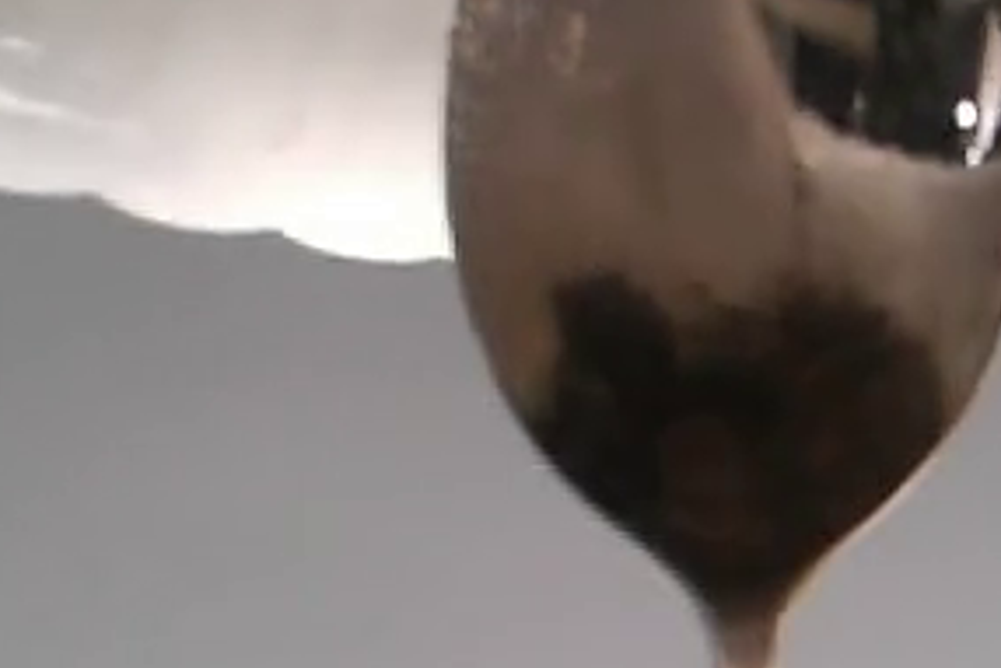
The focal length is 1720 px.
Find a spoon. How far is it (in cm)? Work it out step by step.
Pixel: (736, 138)
Edges: (491, 364), (966, 404)
Size in pixels = √((966 − 491)² + (404 − 364)²) = 477 px
Real size ≈ 3.1 cm
Depth = focal length × real size ÷ size in pixels = 1720 × 3.1 ÷ 477 = 11.2 cm
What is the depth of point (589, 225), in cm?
10.6
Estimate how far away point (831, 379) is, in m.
0.109
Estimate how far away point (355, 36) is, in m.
0.136
